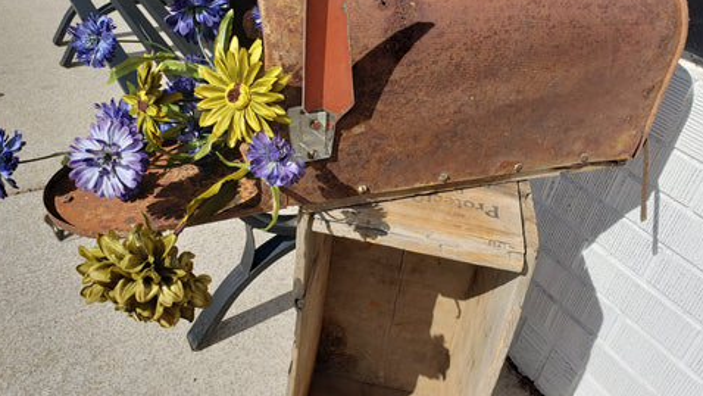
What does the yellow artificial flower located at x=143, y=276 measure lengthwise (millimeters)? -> 133 mm end to end.
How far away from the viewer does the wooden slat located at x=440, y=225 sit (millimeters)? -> It's 963 mm away.
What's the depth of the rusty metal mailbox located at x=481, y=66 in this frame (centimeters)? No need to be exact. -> Maybe 91 cm.
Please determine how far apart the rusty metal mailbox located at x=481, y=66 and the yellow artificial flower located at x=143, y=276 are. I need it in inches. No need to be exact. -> The distance is about 17 in.
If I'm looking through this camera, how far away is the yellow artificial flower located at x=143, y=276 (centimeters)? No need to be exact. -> The yellow artificial flower located at x=143, y=276 sits about 76 cm away.
